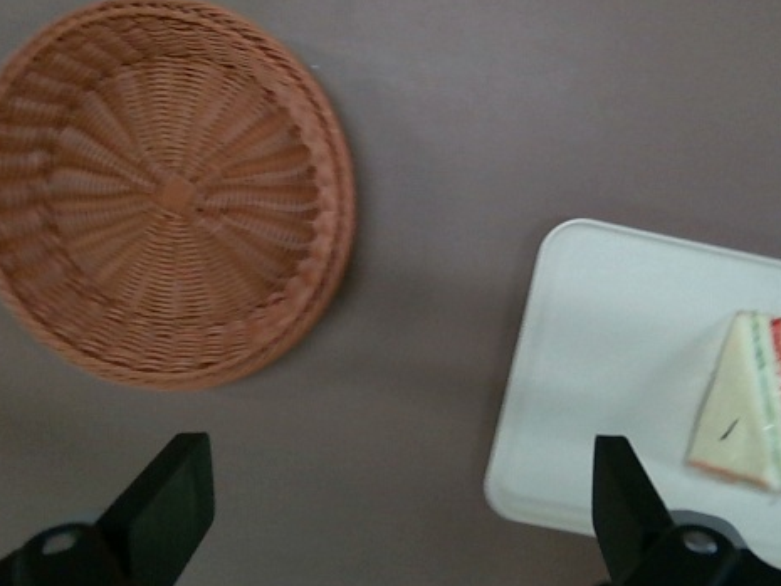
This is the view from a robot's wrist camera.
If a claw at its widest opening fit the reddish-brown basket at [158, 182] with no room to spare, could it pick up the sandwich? yes
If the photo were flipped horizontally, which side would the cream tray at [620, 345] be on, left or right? left
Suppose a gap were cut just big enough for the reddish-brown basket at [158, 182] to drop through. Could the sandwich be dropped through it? yes
